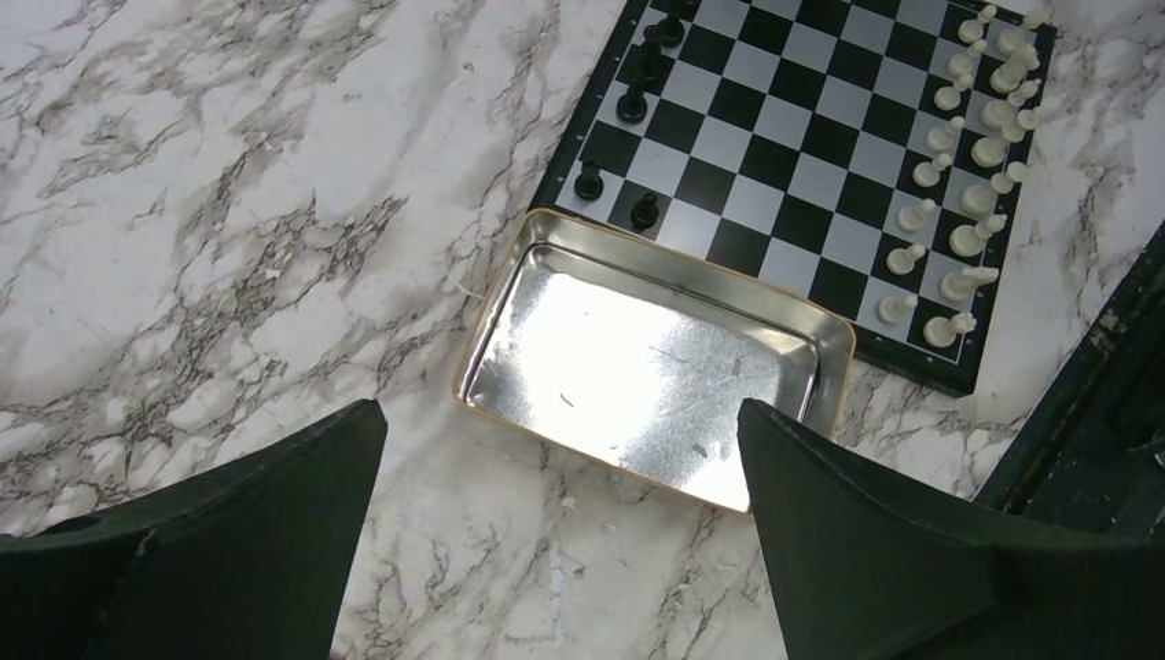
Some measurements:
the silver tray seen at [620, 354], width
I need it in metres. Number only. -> 0.124
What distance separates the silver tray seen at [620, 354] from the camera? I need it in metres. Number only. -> 0.352
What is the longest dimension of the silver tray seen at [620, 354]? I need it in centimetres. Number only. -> 20.3
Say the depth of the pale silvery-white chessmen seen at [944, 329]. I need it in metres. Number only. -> 0.348
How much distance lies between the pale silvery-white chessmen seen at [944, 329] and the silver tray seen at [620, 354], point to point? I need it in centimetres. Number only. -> 19.2
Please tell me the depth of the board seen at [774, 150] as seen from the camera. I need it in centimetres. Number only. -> 37.6
